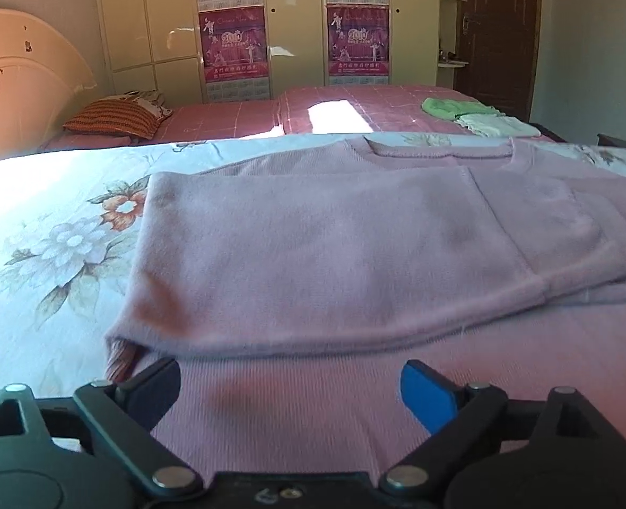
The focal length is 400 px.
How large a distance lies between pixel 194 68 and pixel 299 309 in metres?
2.308

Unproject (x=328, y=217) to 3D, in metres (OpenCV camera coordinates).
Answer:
(0.010, -0.025, 0.264)

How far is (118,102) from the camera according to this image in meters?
1.438

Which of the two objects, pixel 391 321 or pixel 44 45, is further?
pixel 44 45

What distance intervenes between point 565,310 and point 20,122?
158.4 cm

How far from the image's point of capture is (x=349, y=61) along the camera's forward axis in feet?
7.185

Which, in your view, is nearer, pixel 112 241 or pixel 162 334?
pixel 162 334

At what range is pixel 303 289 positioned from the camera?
207 mm

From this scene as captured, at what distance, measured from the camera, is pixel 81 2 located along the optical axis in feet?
5.024

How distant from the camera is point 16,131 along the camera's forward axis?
3.494 ft

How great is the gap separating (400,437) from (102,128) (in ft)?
5.142

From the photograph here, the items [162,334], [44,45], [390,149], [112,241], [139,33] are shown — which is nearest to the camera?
[162,334]

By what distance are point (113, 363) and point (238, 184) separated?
18.2 centimetres

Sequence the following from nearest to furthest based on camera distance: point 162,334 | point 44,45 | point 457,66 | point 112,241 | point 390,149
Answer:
point 162,334 < point 112,241 < point 390,149 < point 44,45 < point 457,66

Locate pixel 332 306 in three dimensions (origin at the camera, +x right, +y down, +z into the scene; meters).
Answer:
(0.010, 0.026, 0.196)

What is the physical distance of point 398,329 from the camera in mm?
182

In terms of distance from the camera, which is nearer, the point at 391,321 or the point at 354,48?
the point at 391,321

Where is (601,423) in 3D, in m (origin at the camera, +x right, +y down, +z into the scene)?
(0.068, 0.038, 0.067)

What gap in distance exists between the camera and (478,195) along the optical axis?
0.281m

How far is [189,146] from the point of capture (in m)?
0.390

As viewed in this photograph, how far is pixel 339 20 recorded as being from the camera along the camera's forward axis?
2.037 metres

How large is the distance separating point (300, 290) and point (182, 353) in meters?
0.070

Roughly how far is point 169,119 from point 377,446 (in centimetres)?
178.4
